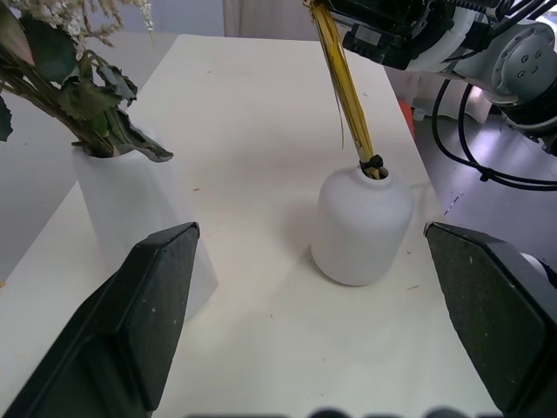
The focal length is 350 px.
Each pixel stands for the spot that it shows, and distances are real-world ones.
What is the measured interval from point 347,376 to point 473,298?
16.7 cm

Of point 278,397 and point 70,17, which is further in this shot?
point 278,397

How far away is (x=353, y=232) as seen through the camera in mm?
234

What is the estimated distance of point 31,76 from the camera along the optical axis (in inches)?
5.06

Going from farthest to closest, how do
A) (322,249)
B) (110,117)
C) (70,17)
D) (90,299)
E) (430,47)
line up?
(322,249)
(430,47)
(110,117)
(70,17)
(90,299)

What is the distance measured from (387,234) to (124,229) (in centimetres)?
16.7

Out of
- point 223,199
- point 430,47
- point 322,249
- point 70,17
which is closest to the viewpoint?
point 70,17

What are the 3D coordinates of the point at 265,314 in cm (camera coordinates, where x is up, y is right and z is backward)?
(-7.7, -1.0, -25.4)

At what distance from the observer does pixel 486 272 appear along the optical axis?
0.074 meters

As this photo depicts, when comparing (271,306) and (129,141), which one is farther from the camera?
(271,306)

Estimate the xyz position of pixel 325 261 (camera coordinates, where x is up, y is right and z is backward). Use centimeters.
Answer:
(-3.9, 3.5, -26.0)

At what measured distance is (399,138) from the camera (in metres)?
0.404

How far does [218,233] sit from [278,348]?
11.7 cm

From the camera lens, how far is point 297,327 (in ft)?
0.806

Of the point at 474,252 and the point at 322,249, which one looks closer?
the point at 474,252

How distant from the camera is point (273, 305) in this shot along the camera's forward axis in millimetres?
258

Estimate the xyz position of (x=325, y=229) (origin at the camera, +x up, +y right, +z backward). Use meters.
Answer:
(-0.013, 0.033, -0.242)

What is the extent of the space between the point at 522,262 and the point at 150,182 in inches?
6.78

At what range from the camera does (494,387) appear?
0.072 meters

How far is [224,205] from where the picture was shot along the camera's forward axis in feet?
1.091

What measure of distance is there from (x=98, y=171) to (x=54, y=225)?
0.637 feet

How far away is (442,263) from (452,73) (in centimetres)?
24.5

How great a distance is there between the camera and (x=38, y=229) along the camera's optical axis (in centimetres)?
31.9
